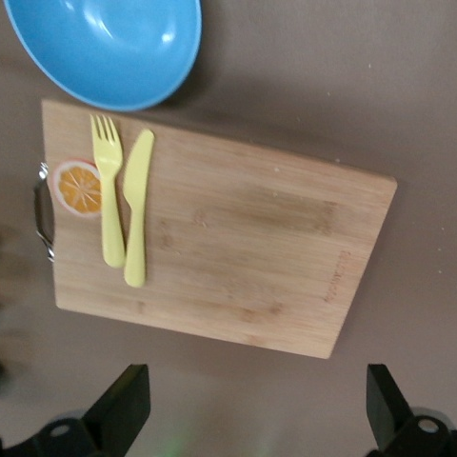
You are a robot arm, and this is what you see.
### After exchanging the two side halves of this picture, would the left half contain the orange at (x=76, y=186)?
No.

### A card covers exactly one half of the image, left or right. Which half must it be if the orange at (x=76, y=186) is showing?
Right.

